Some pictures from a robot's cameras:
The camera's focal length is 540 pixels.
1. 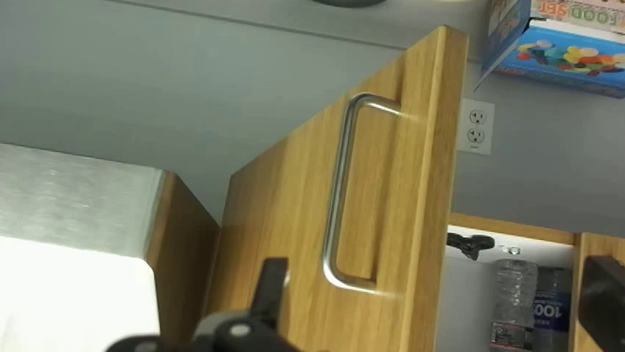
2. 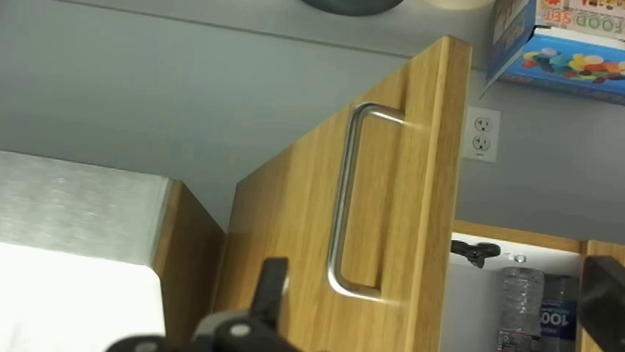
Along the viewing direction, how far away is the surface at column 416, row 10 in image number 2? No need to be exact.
1155 mm

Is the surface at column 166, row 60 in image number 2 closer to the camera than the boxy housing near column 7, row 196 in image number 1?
nope

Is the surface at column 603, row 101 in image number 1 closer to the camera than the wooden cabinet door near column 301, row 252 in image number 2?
nope

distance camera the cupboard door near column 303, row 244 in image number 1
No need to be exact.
402 mm

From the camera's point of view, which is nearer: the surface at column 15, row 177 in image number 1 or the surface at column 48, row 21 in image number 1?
the surface at column 15, row 177 in image number 1

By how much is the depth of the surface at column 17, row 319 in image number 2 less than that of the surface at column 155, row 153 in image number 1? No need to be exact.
395 mm

